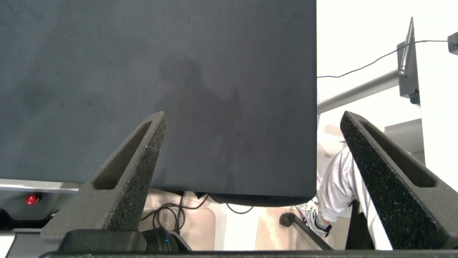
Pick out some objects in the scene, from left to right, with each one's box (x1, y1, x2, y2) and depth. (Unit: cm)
1. red button: [26, 194, 39, 205], 70.3 cm
2. black cable: [141, 194, 209, 234], 102.3 cm
3. black and white sneaker: [296, 196, 332, 236], 111.9 cm

